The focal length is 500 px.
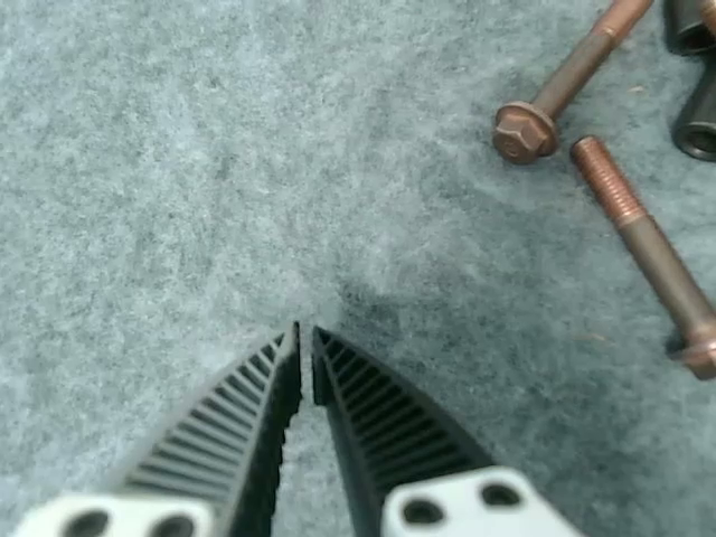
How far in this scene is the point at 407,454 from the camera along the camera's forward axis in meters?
0.085

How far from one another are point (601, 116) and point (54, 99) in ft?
0.593

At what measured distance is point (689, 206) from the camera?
14.1 cm

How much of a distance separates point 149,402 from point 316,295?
58mm

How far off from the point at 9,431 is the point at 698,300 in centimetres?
19.8

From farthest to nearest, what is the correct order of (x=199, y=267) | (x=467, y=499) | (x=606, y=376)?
(x=199, y=267) → (x=606, y=376) → (x=467, y=499)

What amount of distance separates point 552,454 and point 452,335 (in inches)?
1.55

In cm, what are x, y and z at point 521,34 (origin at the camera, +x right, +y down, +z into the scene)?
(5.2, -7.4, 15.9)

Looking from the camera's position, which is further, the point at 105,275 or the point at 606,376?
the point at 105,275

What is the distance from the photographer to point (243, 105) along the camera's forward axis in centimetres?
16.6

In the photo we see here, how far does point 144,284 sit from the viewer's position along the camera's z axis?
157 millimetres

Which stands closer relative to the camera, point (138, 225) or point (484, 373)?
point (484, 373)

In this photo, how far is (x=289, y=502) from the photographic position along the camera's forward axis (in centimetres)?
13.7

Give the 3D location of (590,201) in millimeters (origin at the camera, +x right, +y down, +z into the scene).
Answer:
(66, -20, 144)

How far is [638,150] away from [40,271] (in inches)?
7.37

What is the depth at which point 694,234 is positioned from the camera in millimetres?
139

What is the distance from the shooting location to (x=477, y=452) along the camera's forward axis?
0.277 feet

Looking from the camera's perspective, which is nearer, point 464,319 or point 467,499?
point 467,499

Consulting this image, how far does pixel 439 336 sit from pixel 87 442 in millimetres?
107

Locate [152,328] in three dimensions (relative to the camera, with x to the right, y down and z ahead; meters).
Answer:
(-0.062, 0.017, 0.154)

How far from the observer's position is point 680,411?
130mm

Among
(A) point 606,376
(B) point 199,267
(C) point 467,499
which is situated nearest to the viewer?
(C) point 467,499

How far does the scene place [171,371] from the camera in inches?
5.90
